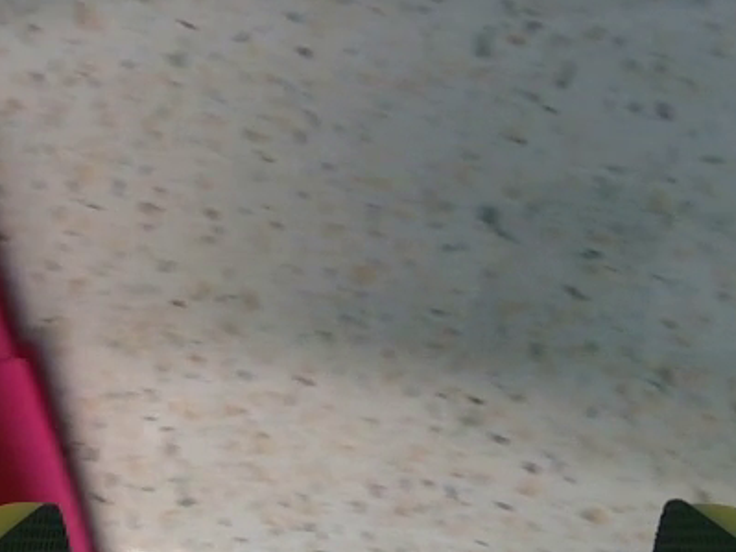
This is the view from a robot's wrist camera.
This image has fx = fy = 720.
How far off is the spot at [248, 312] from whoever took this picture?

14.8 cm

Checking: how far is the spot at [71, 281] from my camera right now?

15.8 cm

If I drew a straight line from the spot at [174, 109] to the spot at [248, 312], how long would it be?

4.5 cm

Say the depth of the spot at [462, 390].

13.8 cm

